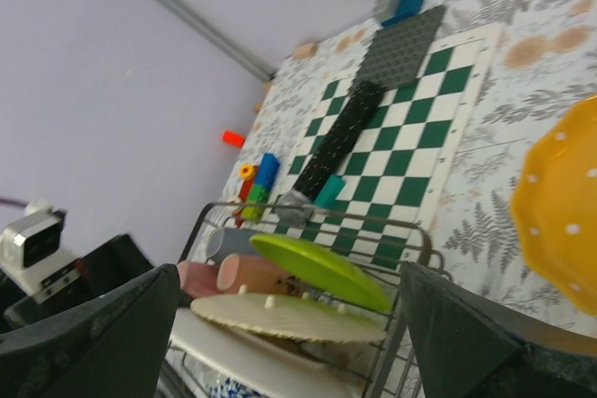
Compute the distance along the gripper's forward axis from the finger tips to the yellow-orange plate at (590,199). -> That'd be 11.4 cm.
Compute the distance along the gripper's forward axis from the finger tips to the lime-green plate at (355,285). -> That'd be 8.7 cm.
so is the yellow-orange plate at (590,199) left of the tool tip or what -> nope
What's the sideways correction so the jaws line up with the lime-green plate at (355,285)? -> That's 5.5 cm right.
